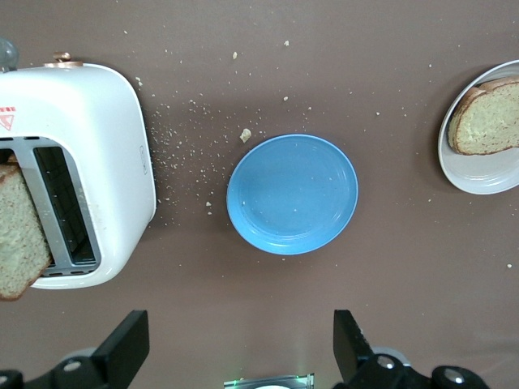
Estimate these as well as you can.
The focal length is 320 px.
Suppose the toaster moved straight down the image without any sideways drift. Would it end up in the left half of the frame? Answer: yes
From the middle of the image, which direction, left or right, should a sideways sweep go so that it meets the toaster on its way to the border? Answer: left
